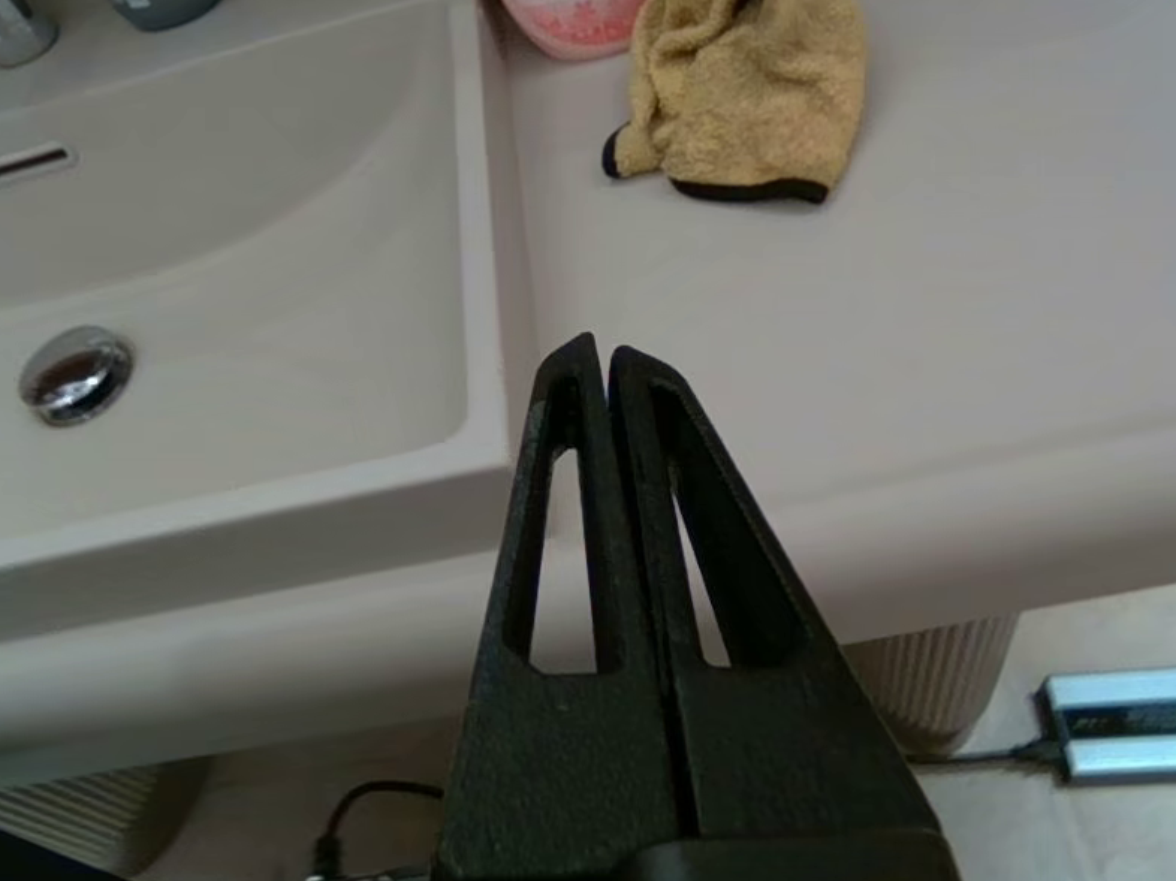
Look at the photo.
Does the drain plug at (78,371) measure less than 3.5 cm from side to side?
A) No
B) Yes
Answer: A
depth check: the towel at (750,27) vs the drain plug at (78,371), which is farther
A) the towel
B) the drain plug
Answer: B
